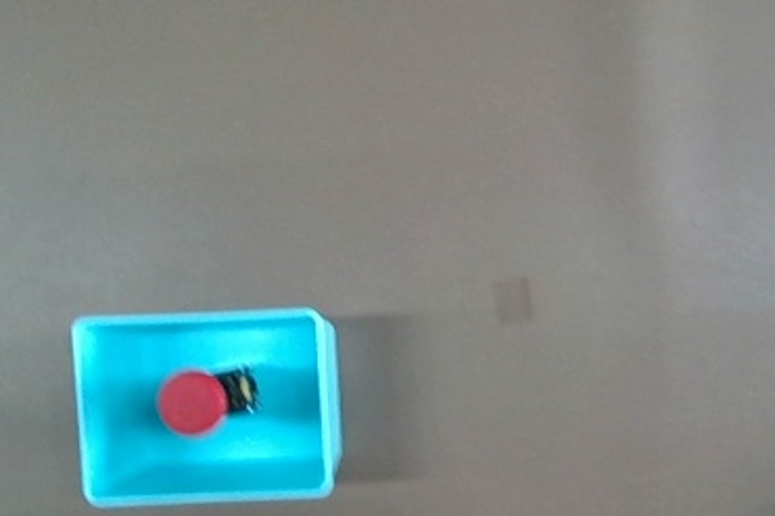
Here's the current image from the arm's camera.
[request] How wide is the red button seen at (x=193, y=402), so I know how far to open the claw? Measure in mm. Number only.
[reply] 38
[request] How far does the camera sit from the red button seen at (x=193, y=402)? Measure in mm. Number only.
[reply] 456
